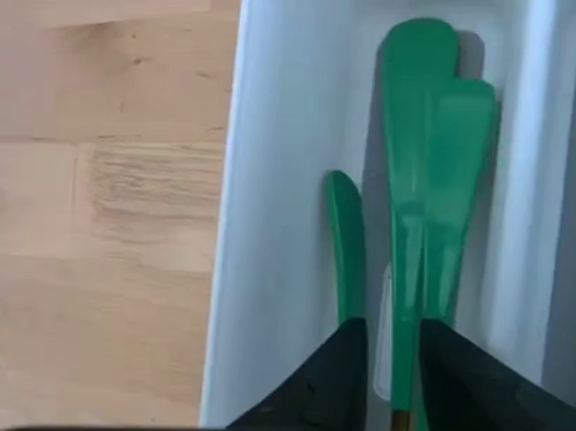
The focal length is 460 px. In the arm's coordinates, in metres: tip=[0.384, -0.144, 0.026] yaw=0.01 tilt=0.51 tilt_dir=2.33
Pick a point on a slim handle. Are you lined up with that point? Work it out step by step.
Slim handle: at (345, 241)
Going straight down, the gripper lands at: (404, 328)
Offset right in the picture ≈ -0.017 m
Offset up in the picture ≈ 0.022 m
Picture right, in the arm's axes = (cos(yaw), sin(yaw)) = (cos(0.01), sin(0.01)) = (1.000, 0.010)
Picture up, in the arm's axes = (-sin(yaw), cos(yaw)) = (-0.010, 1.000)
Move = offset right × picture right + offset up × picture up = -0.017 × (1.000, 0.010) + 0.022 × (-0.010, 1.000) = (-0.017, 0.022) m
Target = tip + move = (0.384, -0.144) + (-0.017, 0.022) = (0.367, -0.122) m
Length of the move = √((-0.017)² + 0.022²) = 0.028 m
Lined up (within 0.02 m)? 0.028 ≥ 0.02, so no
